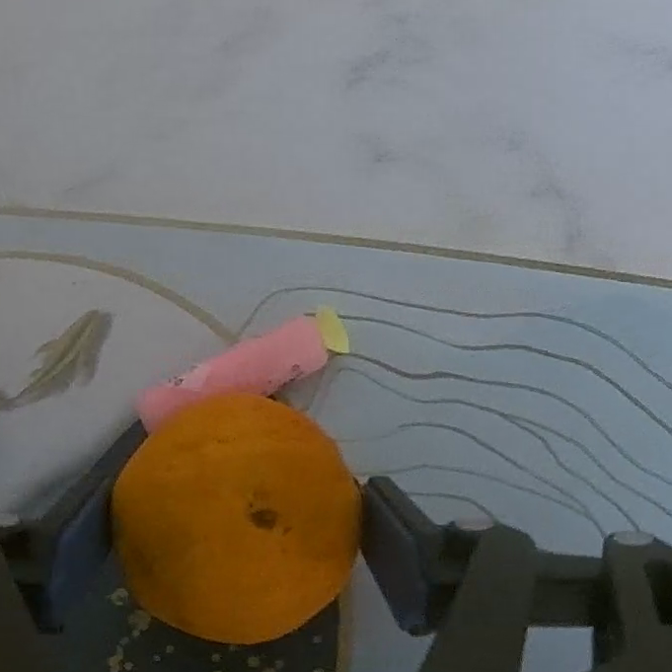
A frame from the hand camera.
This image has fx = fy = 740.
For grasp planning: is the width of the orange ball-shaped fruit at pixel (236, 512) less than 6.1 cm? Reply YES or NO. YES
how far and which way, in camera directions (left/right, up/down, forward/back), is the pink cylinder at pixel (280, 356) from the orange ball-shaped fruit at pixel (236, 512)? Right 1.1 cm, up 2.3 cm, forward 7.6 cm
